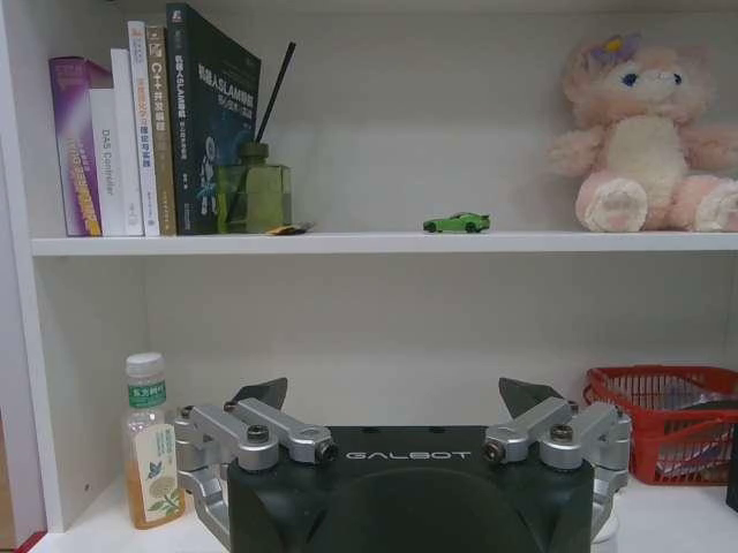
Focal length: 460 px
From the camera's viewpoint, the farther of the spot at pixel (x=659, y=84) and the spot at pixel (x=443, y=183) is the spot at pixel (x=443, y=183).
The spot at pixel (x=182, y=191) appears at a camera distance of 52 cm.
The distance separating the spot at pixel (x=137, y=362) and the spot at pixel (x=645, y=255) is roughly 76 cm.
The additional distance from the camera to the spot at pixel (x=321, y=46), beyond the spot at pixel (x=137, y=362), is 15 cm.
